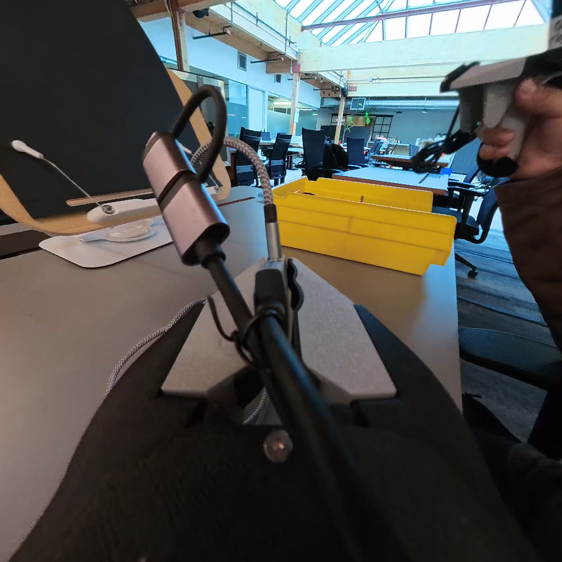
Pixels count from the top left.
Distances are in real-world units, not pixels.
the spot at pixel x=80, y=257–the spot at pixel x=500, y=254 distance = 3.527 m
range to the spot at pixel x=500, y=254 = 2.595 m
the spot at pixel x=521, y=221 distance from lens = 0.309 m
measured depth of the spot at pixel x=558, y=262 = 0.287 m
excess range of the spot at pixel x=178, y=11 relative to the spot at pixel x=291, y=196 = 4.113 m
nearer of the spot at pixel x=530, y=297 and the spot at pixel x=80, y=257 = The spot at pixel x=80, y=257
